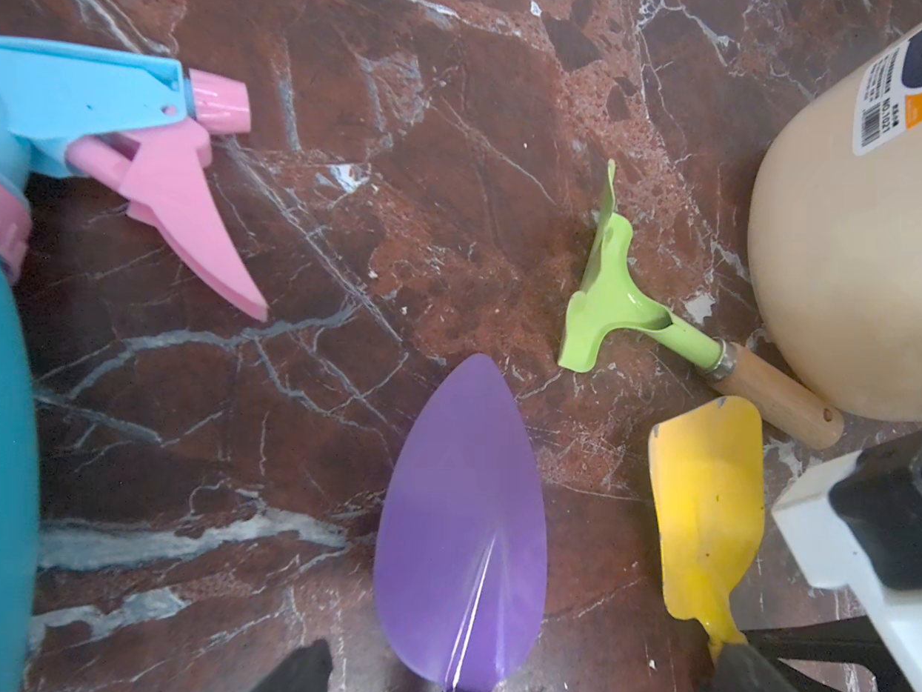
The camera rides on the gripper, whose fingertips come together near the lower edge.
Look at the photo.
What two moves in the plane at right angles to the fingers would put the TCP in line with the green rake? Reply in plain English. 4.3 centimeters right and 2.3 centimeters up, roughly.
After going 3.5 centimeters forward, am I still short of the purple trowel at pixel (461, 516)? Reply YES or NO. YES
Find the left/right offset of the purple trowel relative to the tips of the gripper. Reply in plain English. 1.8 centimeters left or so.
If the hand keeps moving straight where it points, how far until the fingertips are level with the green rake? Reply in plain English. 14.4 centimeters more.
